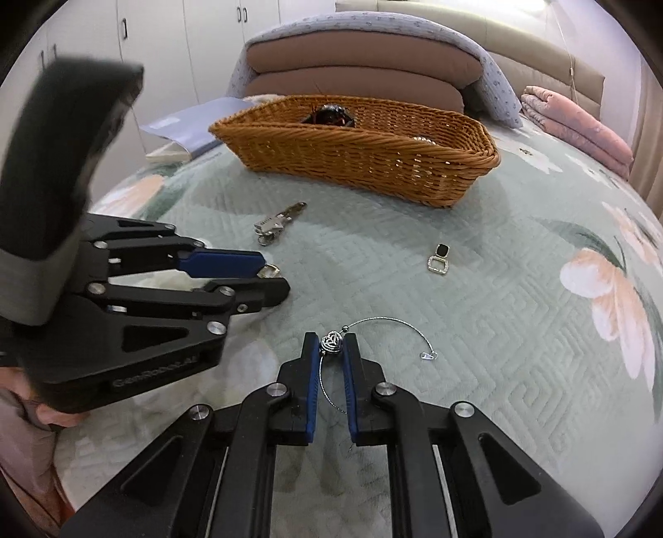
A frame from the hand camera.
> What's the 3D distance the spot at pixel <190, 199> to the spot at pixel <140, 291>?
19.9 cm
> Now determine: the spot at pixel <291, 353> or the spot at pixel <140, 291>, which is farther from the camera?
The spot at pixel <291, 353>
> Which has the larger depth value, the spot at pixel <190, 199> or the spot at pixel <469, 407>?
The spot at pixel <190, 199>
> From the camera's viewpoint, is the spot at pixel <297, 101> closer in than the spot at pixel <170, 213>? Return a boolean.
False
